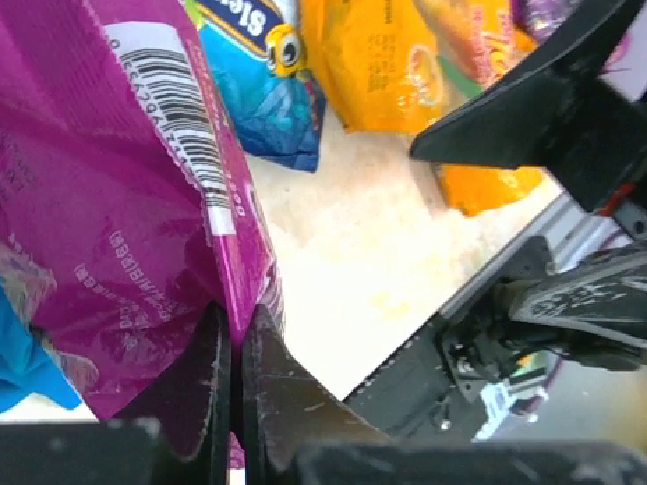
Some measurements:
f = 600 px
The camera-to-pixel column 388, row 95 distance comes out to 358 millimeters.
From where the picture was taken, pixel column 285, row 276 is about 421 millimeters away.
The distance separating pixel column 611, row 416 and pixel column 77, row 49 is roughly 746 millimeters.
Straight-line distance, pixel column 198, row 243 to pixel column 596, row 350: 433 millimeters.
